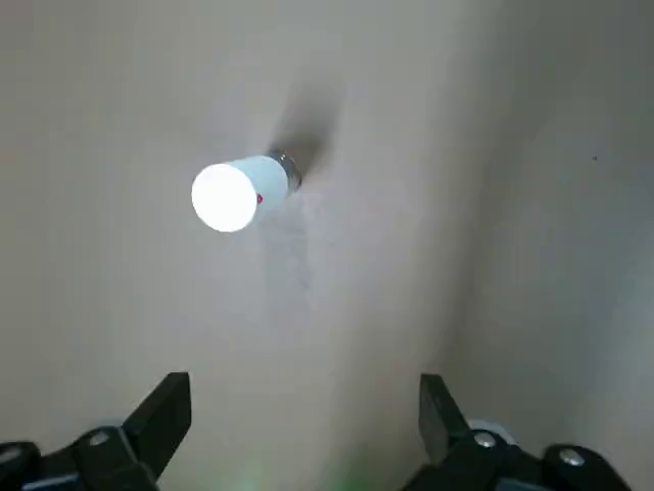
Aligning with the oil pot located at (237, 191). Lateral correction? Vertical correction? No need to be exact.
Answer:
left by 3 inches; up by 3 inches
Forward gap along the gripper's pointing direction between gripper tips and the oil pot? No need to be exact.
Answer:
8 inches
